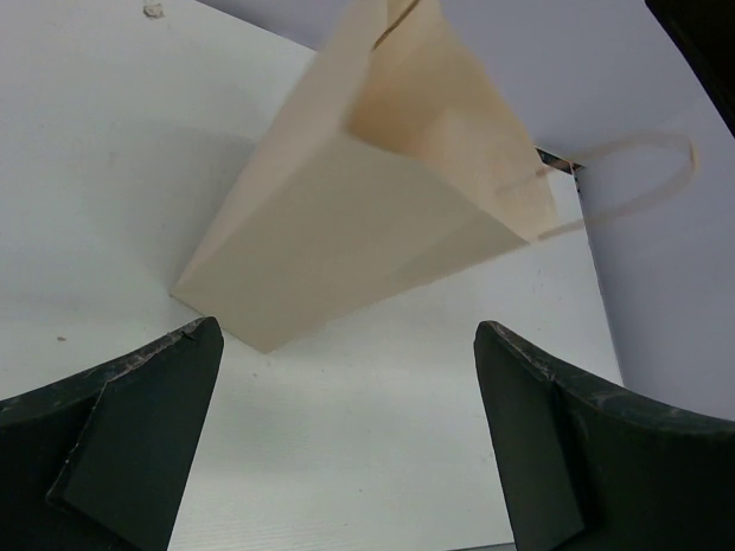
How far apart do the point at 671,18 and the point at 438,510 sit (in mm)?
537

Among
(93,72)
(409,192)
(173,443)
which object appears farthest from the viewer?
(93,72)

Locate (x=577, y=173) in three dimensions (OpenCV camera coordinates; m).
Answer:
(0.468, -0.227, 1.036)

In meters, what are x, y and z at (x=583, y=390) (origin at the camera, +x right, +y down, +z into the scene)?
(0.041, 0.022, 0.088)

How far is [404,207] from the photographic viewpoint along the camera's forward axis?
313 millimetres

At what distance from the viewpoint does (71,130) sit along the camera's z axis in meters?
0.494

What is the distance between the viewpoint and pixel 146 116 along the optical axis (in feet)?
1.782

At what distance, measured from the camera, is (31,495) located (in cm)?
6.7

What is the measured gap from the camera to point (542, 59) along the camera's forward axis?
2.489 ft

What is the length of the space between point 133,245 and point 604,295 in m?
0.851

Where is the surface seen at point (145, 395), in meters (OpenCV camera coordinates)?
(-0.049, 0.026, 0.101)

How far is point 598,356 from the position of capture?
81.5 cm

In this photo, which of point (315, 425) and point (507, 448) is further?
point (315, 425)

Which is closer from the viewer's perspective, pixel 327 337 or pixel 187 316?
pixel 187 316

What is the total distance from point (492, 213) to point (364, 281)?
0.389 feet

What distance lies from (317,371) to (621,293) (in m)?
0.668

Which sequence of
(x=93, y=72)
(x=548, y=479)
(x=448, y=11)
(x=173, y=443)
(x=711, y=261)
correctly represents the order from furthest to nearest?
(x=711, y=261) → (x=448, y=11) → (x=93, y=72) → (x=173, y=443) → (x=548, y=479)

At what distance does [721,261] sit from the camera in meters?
0.769

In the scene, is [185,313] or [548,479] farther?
[185,313]

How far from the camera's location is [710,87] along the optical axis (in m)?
0.193

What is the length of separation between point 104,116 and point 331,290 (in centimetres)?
34.9

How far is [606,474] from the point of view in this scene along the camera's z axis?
0.069 m

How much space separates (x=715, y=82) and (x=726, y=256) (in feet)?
2.388
